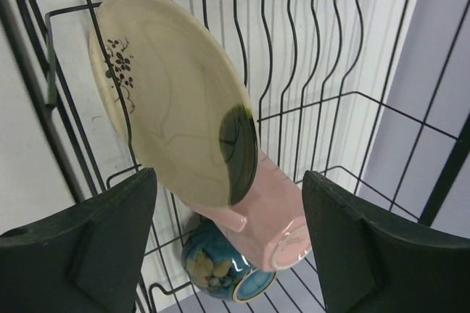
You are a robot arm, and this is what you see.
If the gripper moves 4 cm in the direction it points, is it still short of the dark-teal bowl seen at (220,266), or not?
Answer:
no
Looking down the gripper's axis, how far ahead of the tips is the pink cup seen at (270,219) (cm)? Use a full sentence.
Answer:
In the pointing direction, the distance still to close between the jaws and the pink cup seen at (270,219) is 2.6 cm.
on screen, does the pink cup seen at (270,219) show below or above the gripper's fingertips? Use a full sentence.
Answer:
The pink cup seen at (270,219) appears below the gripper's fingertips in the image.
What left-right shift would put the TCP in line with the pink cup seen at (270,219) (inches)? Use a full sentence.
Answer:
The lateral move that lines the hand up with the pink cup seen at (270,219) is 1.2 in to the right.
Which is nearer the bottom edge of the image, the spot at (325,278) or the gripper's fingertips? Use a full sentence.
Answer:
The spot at (325,278) is nearer the bottom of the image than the gripper's fingertips.
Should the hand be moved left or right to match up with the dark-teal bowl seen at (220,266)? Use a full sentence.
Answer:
Horizontally, the dark-teal bowl seen at (220,266) is offset from the gripper to the left.
